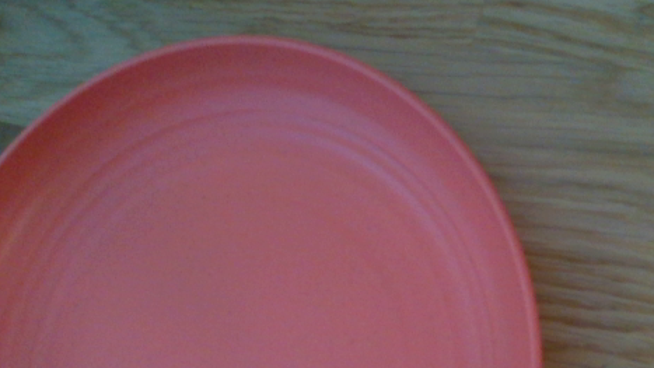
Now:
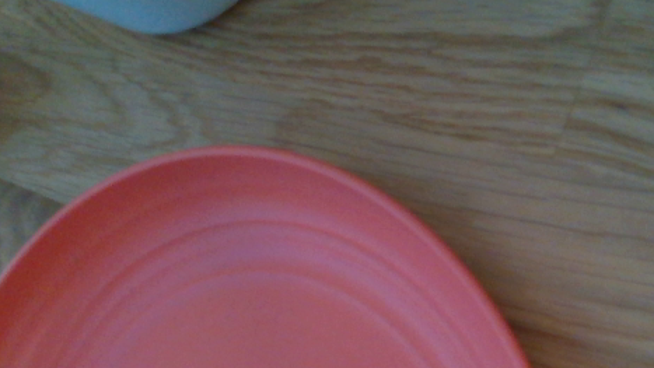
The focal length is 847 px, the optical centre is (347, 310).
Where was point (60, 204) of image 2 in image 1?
[21, 125]
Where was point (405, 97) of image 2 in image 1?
[347, 10]
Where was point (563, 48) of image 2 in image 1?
out of view
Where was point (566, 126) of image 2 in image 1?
[479, 22]
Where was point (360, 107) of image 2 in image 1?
[309, 20]
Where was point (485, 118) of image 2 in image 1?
[415, 21]
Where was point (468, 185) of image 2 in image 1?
[406, 72]
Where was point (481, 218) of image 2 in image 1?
[418, 96]
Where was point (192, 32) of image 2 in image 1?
out of view
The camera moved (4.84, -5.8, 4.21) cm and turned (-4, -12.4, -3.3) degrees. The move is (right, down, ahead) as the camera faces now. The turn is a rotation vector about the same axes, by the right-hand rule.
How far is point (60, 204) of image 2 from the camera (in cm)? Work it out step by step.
Match in image 1: (21, 125)
Lens distortion: small
With the camera's turn undone = (21, 125) rotated by (4, 12.4, 3.3) degrees = (226, 61)
Disparity in x = 226 - 60 = 166 px
Pixels from centre = 226 - 347 = -121 px
Depth = (focal length · move right - pixels from centre · move ahead) / disparity = (847 · 4.84 - (-121) · 4.21) / 166 = (4099.48 - (-509.41)) / 166 = 4608.89 / 166 = 27.8 cm
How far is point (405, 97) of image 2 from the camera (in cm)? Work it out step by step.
Match in image 1: (347, 10)
Lens distortion: small
With the camera's turn undone = (347, 10) rotated by (4, 12.4, 3.3) degrees = (556, -62)
Disparity in y = -62 - 97 = -159 px
Pixels from centre = -62 - 310 = -372 px
Depth = (focal length · move down - pixels from centre · move ahead) / disparity = (847 · (-5.8) - (-372) · 4.21) / (-159) = (-4912.6 - (-1566.12)) / (-159) = -3346.48 / (-159) = 21.0 cm
